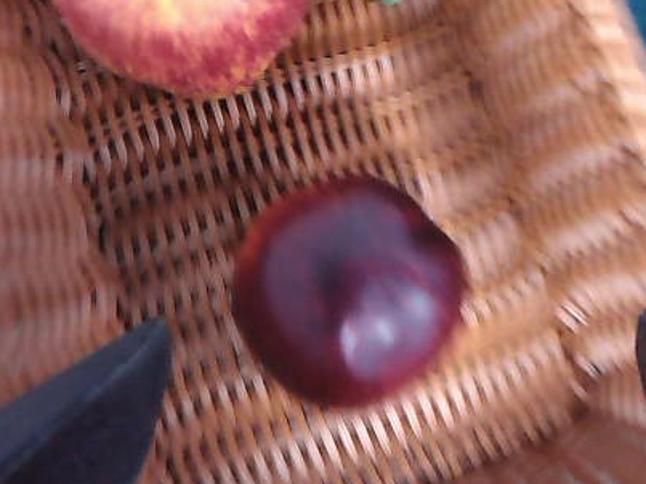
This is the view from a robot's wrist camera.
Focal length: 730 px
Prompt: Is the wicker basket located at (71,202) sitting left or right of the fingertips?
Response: Left.

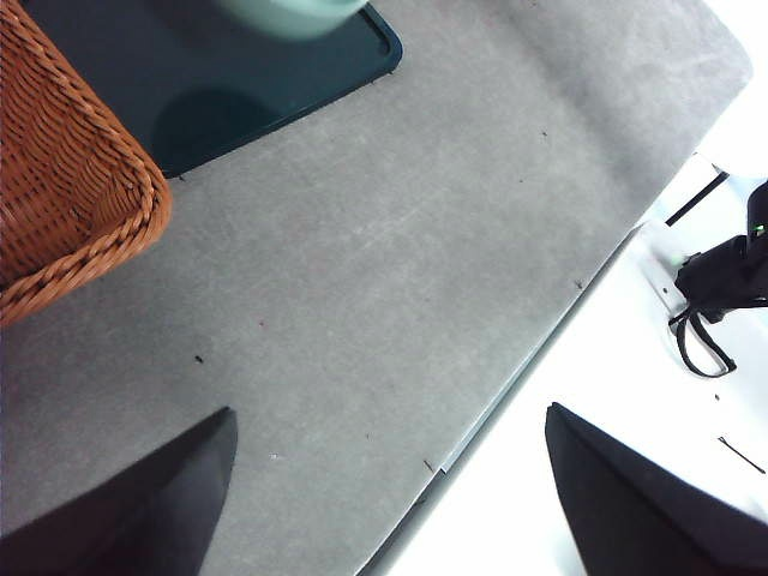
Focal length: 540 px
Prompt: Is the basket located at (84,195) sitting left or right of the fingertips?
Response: Left.

